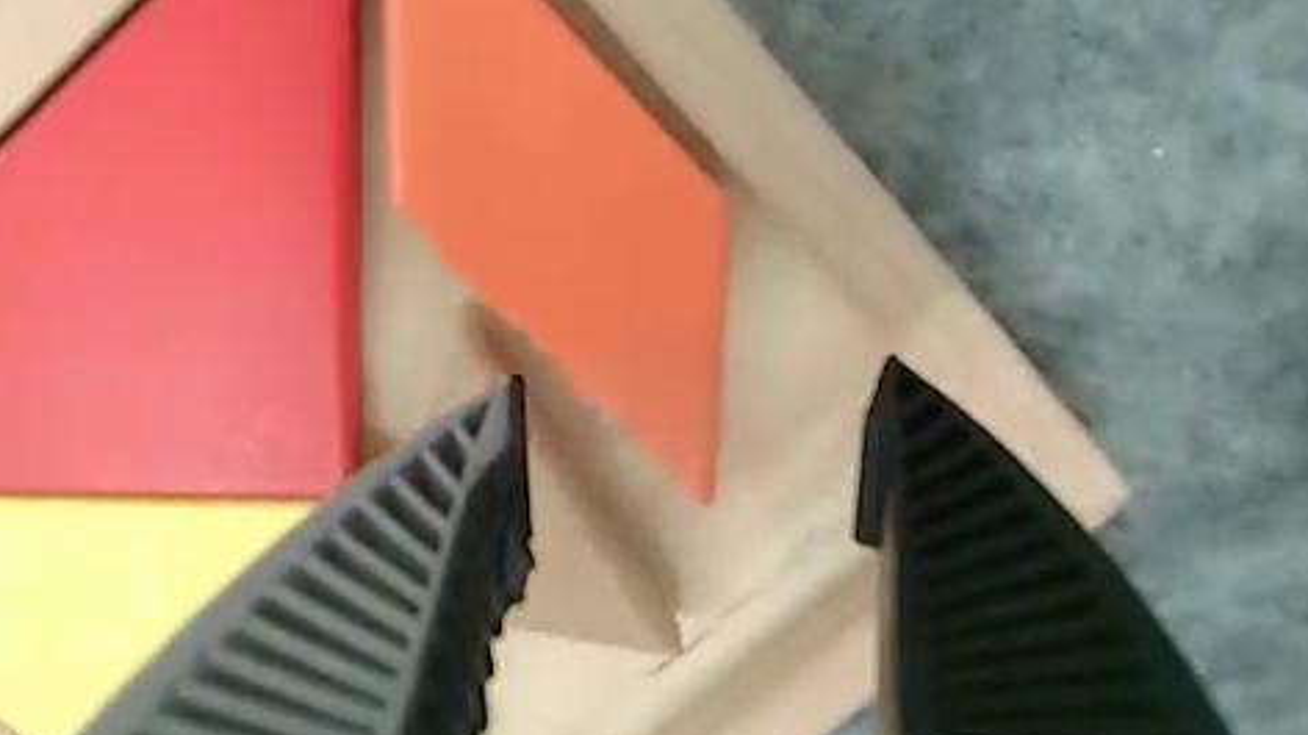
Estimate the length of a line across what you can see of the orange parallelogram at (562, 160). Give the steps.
Actual span ~ 2.4 cm
Opposite edges: (450, 265), (634, 93)
Span in the image = sqrt((634 - 450)**2 + (265 - 93)**2) = 252 px
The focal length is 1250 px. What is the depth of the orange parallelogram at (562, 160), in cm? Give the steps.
Distance = focal length * actual span / span in the image = 1250 * 2.4 / 252 = 11.9 cm
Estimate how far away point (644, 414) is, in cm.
12.6
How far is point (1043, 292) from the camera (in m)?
0.135
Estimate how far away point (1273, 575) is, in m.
0.147
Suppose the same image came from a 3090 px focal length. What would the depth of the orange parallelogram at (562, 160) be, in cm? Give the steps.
Distance = focal length * actual span / span in the image = 3090 * 2.4 / 252 = 29.4 cm
